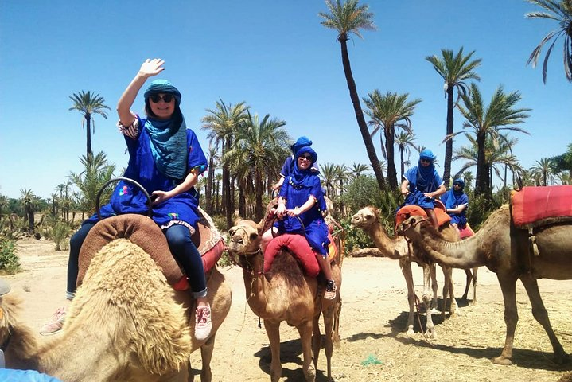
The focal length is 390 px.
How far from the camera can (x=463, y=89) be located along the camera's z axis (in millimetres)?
26656

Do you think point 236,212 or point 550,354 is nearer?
point 550,354

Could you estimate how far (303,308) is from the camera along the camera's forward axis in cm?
421

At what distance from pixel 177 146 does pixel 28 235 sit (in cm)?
3854

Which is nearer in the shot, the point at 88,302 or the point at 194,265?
the point at 88,302

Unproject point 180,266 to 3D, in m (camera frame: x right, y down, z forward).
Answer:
(-0.81, 0.58, 3.00)

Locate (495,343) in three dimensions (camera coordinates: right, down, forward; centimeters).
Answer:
(340, 248, 632)

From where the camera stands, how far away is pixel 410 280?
24.1 feet

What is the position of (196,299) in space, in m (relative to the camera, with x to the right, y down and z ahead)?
(-0.71, 0.86, 3.08)

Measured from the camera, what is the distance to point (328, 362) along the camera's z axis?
16.5ft

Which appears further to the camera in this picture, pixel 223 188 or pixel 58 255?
pixel 223 188

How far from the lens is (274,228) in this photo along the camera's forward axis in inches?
196

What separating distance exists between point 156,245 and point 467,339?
5.93 metres

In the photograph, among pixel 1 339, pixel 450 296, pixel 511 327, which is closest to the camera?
pixel 1 339

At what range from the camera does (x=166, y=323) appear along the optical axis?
2561mm

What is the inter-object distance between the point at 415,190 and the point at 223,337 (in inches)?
182

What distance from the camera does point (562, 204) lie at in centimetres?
511

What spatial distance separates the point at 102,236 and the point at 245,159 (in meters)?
24.0

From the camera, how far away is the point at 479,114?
23.8 m

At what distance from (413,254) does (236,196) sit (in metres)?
39.4

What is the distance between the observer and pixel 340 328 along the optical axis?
741 cm

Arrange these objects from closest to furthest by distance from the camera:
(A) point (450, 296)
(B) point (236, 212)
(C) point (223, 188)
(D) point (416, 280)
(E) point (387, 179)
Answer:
(A) point (450, 296) < (D) point (416, 280) < (E) point (387, 179) < (C) point (223, 188) < (B) point (236, 212)

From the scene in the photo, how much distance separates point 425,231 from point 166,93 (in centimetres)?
468
